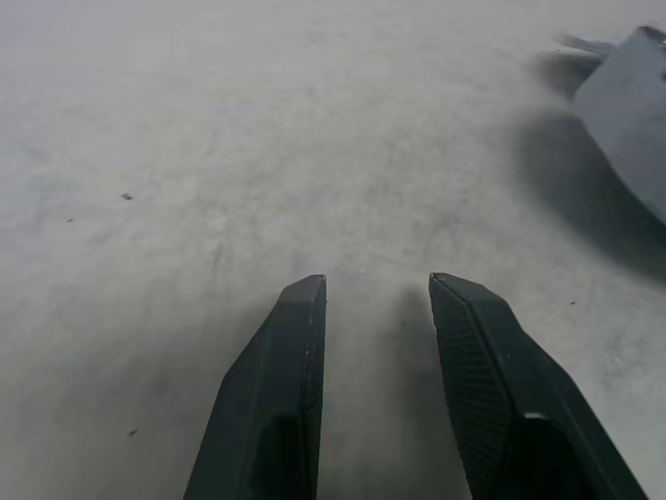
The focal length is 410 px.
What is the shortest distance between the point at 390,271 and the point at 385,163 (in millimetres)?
41

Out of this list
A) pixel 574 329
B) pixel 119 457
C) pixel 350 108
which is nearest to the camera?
pixel 119 457

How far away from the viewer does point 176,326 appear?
3.30 inches

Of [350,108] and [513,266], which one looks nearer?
[513,266]

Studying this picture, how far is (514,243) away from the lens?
4.25 inches

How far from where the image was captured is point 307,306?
7.6cm

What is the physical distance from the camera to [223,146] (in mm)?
123

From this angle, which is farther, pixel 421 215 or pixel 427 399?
pixel 421 215

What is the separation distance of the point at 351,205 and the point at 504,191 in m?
0.047

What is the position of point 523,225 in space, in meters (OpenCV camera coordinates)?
(0.052, -0.008, 0.113)

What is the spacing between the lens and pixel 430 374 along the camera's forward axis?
77 millimetres

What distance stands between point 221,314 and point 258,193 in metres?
0.039

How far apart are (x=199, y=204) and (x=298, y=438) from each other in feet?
0.237

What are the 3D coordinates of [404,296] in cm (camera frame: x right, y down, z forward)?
(1.5, 1.0, 9.3)

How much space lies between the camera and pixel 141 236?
99 millimetres

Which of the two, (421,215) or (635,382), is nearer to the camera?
(635,382)

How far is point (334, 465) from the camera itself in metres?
0.066

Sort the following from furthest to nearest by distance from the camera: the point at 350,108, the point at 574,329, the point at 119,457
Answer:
the point at 350,108
the point at 574,329
the point at 119,457

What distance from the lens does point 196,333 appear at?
3.25 inches

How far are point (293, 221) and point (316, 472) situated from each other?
6.1 centimetres

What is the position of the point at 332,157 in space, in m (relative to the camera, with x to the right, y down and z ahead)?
(-0.001, -0.029, 0.124)

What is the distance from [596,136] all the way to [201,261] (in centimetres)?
11.1

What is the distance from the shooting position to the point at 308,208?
0.362ft
